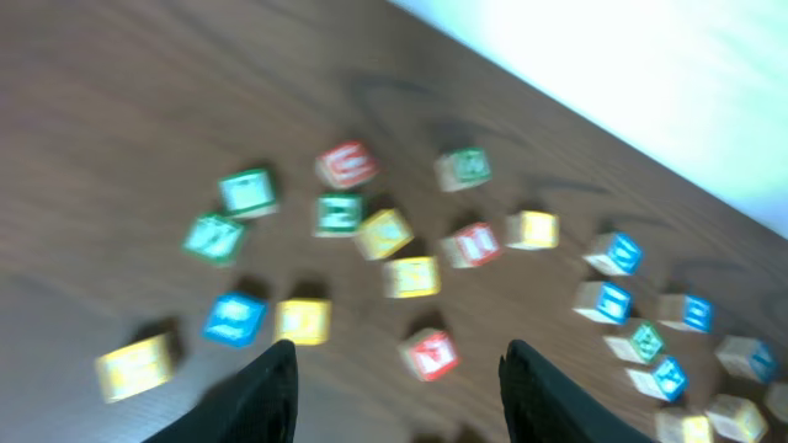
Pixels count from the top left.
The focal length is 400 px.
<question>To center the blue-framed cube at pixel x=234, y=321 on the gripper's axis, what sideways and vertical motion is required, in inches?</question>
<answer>4.4 in to the left, then 4.4 in down.</answer>
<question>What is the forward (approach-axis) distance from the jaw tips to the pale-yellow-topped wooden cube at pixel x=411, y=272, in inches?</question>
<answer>7.7 in.</answer>
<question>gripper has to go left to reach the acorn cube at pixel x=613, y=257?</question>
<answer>No.</answer>
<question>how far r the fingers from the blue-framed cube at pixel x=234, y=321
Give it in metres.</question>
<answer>0.214 m.</answer>
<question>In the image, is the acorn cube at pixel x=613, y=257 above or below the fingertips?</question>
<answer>Above.</answer>
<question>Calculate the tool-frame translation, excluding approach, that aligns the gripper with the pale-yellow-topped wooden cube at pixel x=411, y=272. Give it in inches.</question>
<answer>0.5 in to the right, then 4.1 in down.</answer>
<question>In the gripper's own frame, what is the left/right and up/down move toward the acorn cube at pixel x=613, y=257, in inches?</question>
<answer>8.0 in to the right, then 4.8 in down.</answer>
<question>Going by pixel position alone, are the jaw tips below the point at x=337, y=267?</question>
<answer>Yes.</answer>
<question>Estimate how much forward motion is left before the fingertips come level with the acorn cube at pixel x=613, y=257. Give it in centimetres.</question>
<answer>25.1 cm.</answer>
